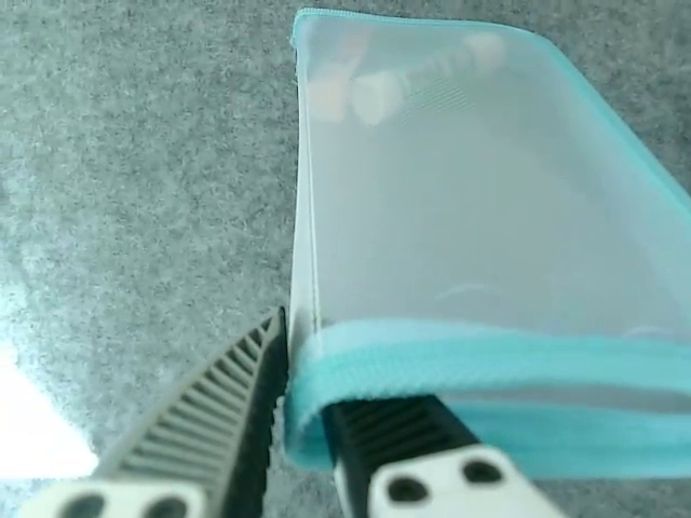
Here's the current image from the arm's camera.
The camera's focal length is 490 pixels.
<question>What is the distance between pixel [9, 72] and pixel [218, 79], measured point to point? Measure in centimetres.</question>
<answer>10.0 cm</answer>
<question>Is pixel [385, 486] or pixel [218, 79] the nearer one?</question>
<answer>Pixel [385, 486]</answer>
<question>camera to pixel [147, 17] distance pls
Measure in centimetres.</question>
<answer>23.3 cm</answer>
